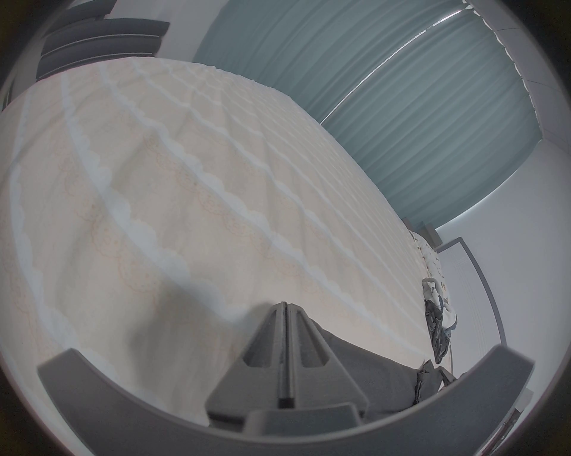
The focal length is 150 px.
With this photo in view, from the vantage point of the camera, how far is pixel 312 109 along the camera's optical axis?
1.10 m

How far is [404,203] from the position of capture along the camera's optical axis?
1337mm

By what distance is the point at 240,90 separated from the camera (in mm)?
341

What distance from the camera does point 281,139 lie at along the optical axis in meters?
0.29

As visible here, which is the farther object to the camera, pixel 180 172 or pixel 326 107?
pixel 326 107

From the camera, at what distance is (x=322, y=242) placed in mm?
194

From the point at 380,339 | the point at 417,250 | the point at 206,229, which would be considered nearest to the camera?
the point at 206,229

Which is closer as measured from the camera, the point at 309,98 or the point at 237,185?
the point at 237,185

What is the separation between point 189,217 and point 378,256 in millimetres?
349

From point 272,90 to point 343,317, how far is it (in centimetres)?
100.9

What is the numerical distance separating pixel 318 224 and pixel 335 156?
1.574 feet

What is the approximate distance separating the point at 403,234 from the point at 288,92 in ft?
4.63

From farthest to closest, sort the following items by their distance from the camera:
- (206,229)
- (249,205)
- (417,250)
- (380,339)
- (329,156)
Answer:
(417,250), (329,156), (380,339), (249,205), (206,229)

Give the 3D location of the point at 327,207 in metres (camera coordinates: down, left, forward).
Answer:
(-0.034, -0.072, 0.255)

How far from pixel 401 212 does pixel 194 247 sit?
186.1cm

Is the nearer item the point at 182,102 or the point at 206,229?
the point at 206,229

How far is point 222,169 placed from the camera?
0.485 feet

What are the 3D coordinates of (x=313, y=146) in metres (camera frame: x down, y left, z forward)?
(-0.238, -0.083, 0.416)

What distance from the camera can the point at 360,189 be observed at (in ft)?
1.72

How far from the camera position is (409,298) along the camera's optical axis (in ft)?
1.14

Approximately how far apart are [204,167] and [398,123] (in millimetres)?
1519

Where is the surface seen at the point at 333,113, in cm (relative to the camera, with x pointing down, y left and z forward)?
(-95.6, -40.4, 107.3)

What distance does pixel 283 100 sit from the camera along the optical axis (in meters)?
0.62
